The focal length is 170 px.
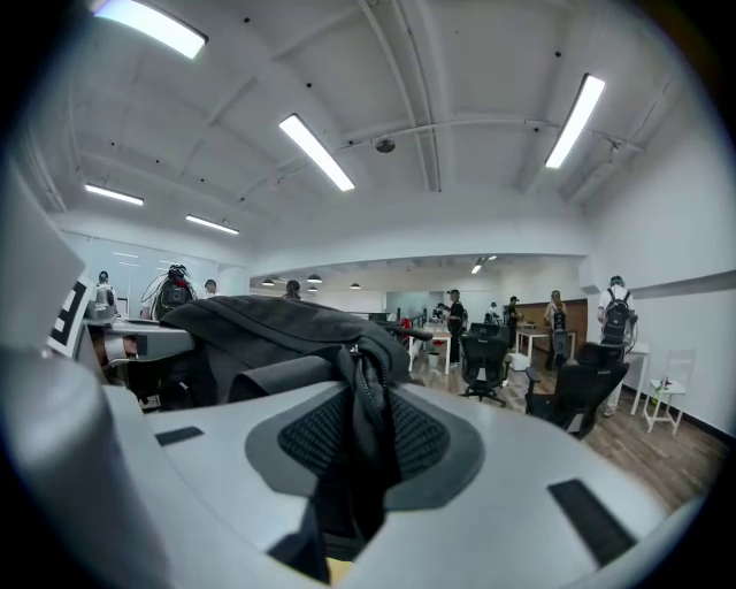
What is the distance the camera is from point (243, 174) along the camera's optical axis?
2.419m

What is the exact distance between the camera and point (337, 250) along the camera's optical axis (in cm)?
347.8

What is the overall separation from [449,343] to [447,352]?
7.04 inches

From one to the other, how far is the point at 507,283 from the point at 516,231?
9.246ft

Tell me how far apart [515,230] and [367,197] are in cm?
287.2

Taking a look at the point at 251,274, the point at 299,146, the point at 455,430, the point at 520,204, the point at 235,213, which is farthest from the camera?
the point at 251,274

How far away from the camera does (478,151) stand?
5.978 feet

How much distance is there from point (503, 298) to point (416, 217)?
3.763 meters

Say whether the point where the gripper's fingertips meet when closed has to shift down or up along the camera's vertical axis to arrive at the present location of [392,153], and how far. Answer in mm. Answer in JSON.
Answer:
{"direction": "up", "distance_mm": 2281}

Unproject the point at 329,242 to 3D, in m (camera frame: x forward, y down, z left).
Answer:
(3.573, -1.181, 0.936)

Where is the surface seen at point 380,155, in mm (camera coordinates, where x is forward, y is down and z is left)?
(2283, -2233, -117)

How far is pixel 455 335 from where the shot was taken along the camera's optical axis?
3.399 m

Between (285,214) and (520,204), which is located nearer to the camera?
(520,204)

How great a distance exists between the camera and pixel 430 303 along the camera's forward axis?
5233 millimetres

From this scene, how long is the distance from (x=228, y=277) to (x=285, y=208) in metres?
2.680

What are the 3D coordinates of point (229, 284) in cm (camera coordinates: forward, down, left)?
(419.6, -34.9, 420.3)

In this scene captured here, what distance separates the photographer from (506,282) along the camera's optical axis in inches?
174.43

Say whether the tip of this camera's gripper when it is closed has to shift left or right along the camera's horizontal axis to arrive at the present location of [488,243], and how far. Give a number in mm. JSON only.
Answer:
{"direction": "right", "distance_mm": 1901}

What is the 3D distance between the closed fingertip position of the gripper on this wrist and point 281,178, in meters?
2.734

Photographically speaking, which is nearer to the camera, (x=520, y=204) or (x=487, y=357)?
(x=487, y=357)

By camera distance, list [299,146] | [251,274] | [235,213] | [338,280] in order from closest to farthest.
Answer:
1. [299,146]
2. [235,213]
3. [251,274]
4. [338,280]

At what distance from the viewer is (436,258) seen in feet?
9.474

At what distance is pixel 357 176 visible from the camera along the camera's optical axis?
9.129 feet

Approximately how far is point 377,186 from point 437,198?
46.40 inches

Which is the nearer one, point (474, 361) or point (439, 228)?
point (474, 361)

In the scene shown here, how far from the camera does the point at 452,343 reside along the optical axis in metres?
3.425

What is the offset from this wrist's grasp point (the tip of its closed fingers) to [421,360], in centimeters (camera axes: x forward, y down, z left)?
(367.6, 143.5, -113.9)
